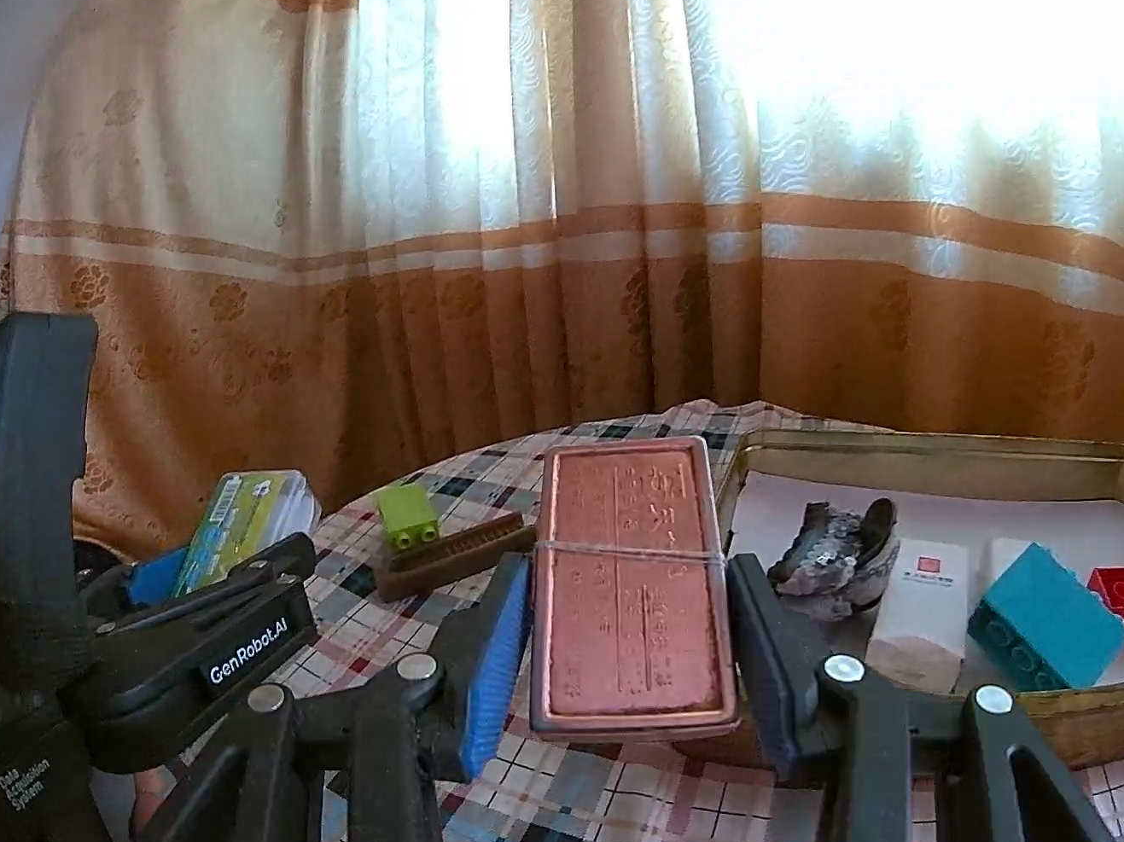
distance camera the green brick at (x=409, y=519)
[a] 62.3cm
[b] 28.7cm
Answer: b
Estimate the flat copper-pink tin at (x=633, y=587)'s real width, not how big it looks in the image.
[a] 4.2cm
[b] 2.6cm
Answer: a
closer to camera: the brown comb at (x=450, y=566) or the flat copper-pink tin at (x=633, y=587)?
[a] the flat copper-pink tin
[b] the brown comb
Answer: a
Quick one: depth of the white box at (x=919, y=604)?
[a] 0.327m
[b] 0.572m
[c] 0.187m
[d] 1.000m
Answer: c
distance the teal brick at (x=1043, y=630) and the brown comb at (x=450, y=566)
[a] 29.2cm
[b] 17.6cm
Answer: a
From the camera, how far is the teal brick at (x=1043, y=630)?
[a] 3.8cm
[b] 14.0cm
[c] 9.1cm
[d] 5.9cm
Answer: b
